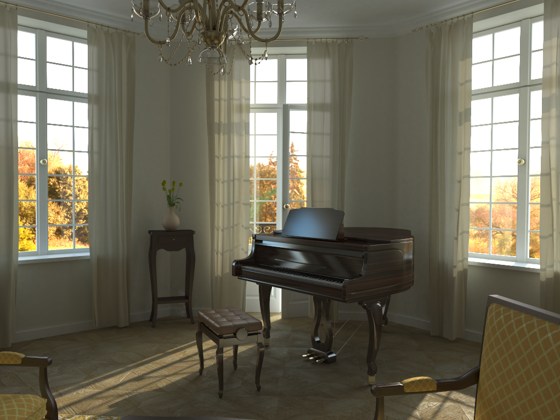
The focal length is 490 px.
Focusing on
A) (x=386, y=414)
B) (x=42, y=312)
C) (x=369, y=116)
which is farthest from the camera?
(x=369, y=116)

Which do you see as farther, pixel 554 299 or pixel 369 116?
pixel 369 116

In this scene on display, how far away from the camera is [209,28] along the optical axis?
2200 millimetres

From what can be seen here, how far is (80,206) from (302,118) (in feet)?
9.58

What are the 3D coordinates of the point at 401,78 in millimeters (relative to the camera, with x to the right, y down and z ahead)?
(1466, -1595, 5880)

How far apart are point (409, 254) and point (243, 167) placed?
2.58m

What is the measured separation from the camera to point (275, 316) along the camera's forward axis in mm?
6235

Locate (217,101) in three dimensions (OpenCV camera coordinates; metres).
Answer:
(-0.76, -1.33, 5.95)

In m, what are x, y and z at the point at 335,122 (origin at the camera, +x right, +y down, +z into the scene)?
(0.67, -1.05, 5.85)

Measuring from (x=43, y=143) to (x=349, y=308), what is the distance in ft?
13.4

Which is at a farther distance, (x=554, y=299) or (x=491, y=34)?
(x=491, y=34)

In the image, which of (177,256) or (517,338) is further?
(177,256)

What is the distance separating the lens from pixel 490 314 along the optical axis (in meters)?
2.16

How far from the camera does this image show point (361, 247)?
3.87 meters

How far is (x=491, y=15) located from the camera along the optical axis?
16.5 ft

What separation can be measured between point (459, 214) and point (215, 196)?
2853 mm

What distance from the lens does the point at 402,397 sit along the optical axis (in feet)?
12.2

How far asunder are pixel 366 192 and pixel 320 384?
107 inches

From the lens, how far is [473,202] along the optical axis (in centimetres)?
553

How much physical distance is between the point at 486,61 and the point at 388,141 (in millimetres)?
1379

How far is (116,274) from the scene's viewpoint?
560cm

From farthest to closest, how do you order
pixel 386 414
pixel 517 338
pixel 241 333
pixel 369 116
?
pixel 369 116
pixel 241 333
pixel 386 414
pixel 517 338

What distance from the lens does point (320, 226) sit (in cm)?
436
